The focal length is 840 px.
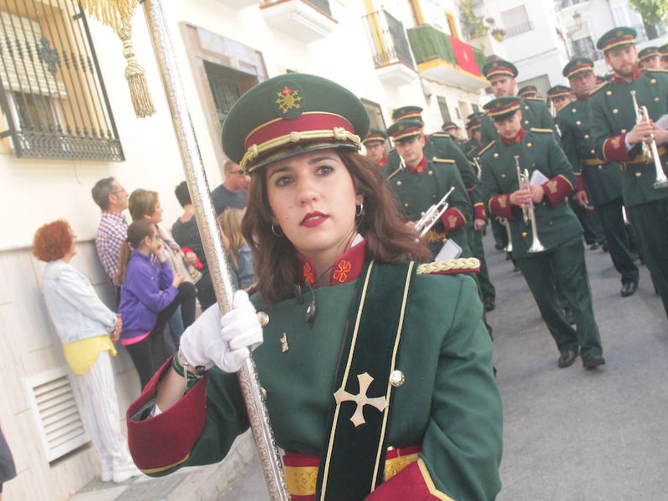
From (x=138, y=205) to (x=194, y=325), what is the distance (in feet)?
16.7

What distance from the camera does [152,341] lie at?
6634 millimetres

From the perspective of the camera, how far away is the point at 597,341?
6.09m

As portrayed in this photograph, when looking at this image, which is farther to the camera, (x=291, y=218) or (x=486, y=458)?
(x=291, y=218)

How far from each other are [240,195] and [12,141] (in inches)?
85.3

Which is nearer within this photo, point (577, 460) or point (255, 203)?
point (255, 203)

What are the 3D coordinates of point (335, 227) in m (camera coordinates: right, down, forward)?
(0.00, -0.06, 2.26)

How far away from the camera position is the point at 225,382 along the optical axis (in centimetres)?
230

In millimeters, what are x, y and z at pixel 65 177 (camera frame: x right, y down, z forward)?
(-2231, -605, 6994)

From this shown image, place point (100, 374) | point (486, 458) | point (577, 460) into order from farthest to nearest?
1. point (100, 374)
2. point (577, 460)
3. point (486, 458)

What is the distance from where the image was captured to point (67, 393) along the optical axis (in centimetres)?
639

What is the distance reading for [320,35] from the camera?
14.3 m

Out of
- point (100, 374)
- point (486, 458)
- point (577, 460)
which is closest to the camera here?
point (486, 458)

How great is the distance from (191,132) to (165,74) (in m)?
0.15

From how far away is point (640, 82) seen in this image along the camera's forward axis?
21.4 ft

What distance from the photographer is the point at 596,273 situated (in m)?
10.0

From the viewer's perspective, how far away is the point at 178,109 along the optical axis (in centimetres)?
205

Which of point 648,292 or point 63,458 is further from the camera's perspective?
point 648,292

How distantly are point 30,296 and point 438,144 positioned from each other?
14.7ft

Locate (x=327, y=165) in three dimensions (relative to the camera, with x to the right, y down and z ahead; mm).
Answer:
(-18, -233, 2297)

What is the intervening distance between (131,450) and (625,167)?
5245mm

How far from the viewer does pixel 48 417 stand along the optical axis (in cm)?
608

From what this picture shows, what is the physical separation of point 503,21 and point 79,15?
45.7 metres
